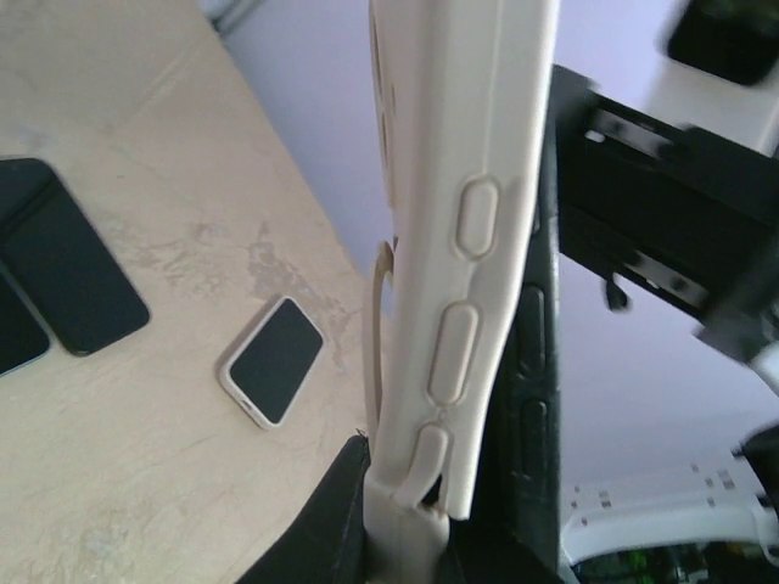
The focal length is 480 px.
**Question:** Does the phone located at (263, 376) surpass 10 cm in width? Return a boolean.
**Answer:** false

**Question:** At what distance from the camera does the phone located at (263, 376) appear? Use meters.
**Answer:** approximately 0.443 m

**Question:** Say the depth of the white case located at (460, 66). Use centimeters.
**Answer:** approximately 4.2 cm

